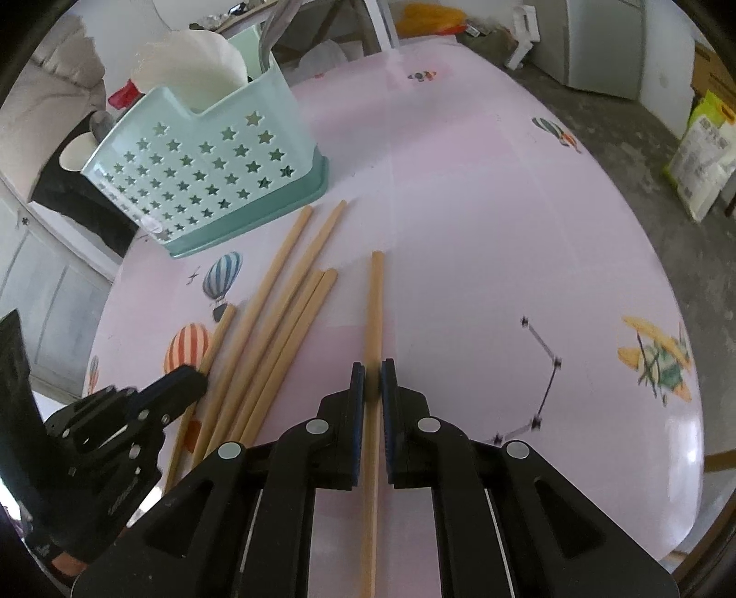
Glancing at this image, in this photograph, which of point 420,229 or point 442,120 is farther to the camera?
point 442,120

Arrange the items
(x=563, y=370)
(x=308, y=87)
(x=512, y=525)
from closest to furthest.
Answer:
1. (x=512, y=525)
2. (x=563, y=370)
3. (x=308, y=87)

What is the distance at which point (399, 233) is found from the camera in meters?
0.159

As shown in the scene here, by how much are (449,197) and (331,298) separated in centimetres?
9.2

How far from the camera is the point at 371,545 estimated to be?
3.41 inches

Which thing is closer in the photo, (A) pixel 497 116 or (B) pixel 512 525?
(B) pixel 512 525

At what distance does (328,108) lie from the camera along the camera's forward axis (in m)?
0.286

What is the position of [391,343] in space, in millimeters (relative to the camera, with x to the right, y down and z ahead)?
(7, 19, 130)

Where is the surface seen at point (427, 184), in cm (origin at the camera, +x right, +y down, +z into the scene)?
(3.2, -7.6, 17.0)

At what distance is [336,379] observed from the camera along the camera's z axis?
5.12 inches

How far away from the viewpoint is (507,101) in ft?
0.657

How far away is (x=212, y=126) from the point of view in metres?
0.124

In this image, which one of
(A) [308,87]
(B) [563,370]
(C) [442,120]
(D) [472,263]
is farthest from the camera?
(A) [308,87]

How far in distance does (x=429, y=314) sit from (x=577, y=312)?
72 millimetres

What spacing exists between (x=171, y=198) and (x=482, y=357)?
22.8cm

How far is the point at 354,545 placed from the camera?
8.9 centimetres

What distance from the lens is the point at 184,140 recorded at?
124 millimetres

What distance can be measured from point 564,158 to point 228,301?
0.256 m

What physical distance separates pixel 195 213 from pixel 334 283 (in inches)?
5.25

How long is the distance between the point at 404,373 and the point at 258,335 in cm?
8.9

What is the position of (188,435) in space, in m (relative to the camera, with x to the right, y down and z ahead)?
(-0.117, 0.083, 0.133)

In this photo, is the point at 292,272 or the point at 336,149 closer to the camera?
the point at 292,272

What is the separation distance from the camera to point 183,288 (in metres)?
0.203
